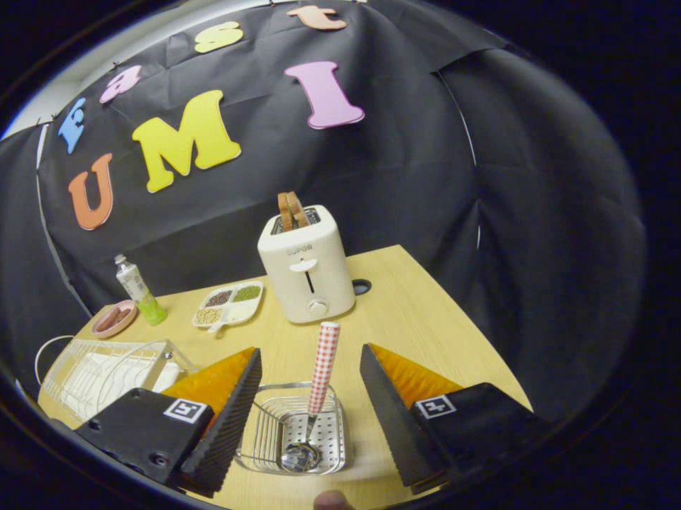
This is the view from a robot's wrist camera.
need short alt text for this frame Gripper over a table with a toaster and wire basket
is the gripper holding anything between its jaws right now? no, nothing gripped
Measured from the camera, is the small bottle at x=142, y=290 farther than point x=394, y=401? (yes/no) yes
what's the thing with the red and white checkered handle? a metal utensil, like a spoon or ladle
